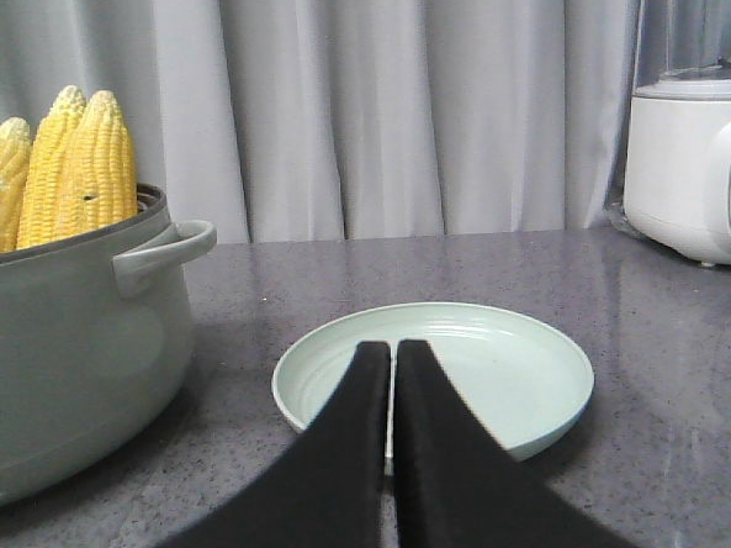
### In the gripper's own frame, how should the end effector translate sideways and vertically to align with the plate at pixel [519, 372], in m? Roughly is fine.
The gripper should go 0.08 m right and 0.16 m down.

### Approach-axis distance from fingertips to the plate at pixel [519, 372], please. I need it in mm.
Around 244 mm to go.

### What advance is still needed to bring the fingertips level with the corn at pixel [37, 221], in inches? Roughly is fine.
That'd be 11 in.

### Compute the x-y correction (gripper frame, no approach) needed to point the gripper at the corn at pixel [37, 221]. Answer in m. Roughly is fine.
In gripper coordinates, pointing the fingers straight at the corn at pixel [37, 221] calls for a shift of 0.23 m left and 0.07 m down.

